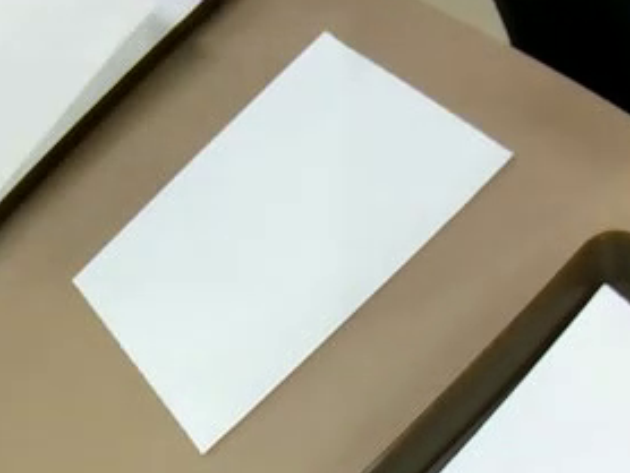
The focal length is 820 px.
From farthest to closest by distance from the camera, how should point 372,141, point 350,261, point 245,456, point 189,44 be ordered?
point 189,44, point 372,141, point 350,261, point 245,456

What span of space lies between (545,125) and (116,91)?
1.280ft

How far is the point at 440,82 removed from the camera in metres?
0.61

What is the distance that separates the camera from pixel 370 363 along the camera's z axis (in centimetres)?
52.2

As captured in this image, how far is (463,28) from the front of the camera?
0.63m

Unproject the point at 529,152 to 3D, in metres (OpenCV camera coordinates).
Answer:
(0.149, -0.061, 0.556)

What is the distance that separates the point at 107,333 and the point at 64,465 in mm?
107

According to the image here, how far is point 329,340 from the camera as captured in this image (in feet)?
1.78

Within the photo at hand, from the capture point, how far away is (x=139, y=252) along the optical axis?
0.64 m

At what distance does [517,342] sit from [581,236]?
0.09m

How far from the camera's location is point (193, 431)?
544 millimetres

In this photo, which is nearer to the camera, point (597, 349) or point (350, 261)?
point (597, 349)

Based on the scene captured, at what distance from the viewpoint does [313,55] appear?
2.216 ft

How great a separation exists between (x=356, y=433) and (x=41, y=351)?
0.28 metres

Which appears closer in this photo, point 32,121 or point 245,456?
point 245,456

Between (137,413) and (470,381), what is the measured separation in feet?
0.81

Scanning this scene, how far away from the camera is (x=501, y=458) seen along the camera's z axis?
455 mm

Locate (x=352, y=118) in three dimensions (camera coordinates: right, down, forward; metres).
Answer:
(0.030, -0.091, 0.626)

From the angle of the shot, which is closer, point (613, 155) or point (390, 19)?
point (613, 155)

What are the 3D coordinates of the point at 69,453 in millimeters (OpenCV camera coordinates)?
(-182, 160, 574)

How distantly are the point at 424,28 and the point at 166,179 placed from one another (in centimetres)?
24.5

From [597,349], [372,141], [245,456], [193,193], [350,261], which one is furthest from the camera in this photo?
[193,193]

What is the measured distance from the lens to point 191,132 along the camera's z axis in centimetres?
68.6
